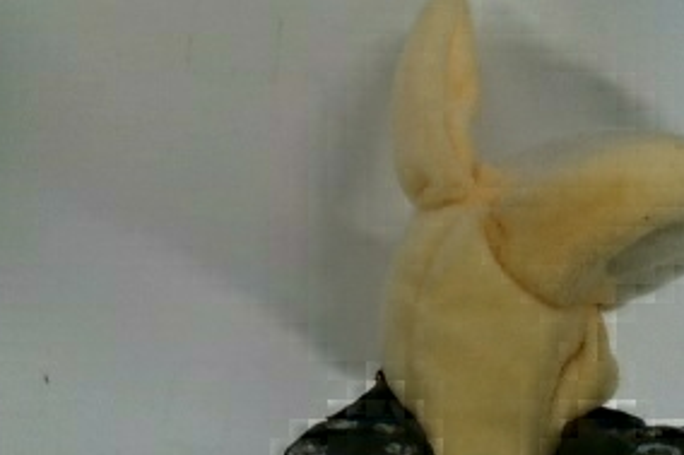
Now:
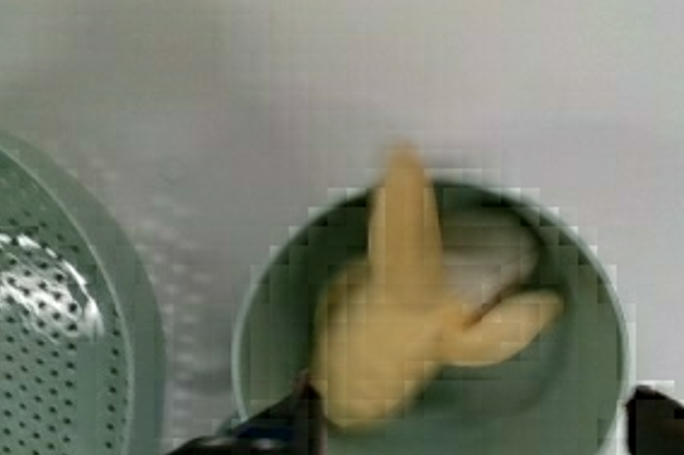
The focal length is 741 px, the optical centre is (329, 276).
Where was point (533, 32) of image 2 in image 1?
out of view
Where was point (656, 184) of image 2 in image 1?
out of view
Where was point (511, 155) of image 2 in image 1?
out of view
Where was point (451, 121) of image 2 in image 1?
out of view
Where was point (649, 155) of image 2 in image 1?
out of view
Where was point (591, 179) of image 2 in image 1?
out of view
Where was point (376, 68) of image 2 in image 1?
out of view
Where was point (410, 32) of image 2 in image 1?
out of view
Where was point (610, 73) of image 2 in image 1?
out of view
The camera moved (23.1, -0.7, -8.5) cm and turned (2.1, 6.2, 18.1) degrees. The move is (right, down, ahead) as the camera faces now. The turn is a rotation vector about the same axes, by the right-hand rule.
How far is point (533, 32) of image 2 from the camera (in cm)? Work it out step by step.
Match in image 1: out of view, so can't triangulate
Estimated depth ≈ 32.2 cm
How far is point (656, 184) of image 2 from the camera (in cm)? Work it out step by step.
Match in image 1: out of view, so can't triangulate
Estimated depth ≈ 31.5 cm
